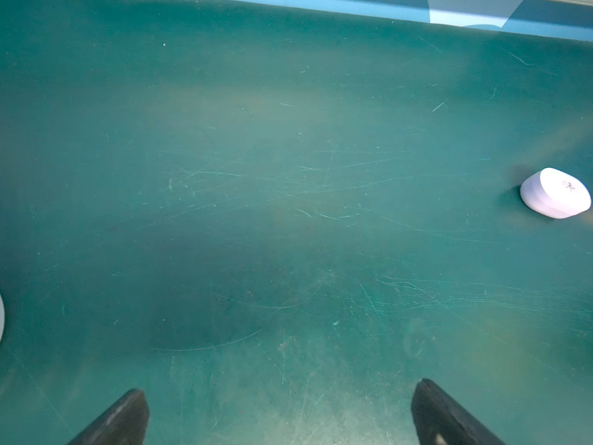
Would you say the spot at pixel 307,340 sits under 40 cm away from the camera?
yes
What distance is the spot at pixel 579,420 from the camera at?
approximately 23.0 cm
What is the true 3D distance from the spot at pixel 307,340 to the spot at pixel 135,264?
approximately 14.1 cm
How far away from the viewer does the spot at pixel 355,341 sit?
approximately 20.6 cm
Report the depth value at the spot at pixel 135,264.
approximately 18.6 cm
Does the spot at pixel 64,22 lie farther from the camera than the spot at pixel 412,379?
yes
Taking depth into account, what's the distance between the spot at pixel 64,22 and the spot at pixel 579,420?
approximately 57.4 cm
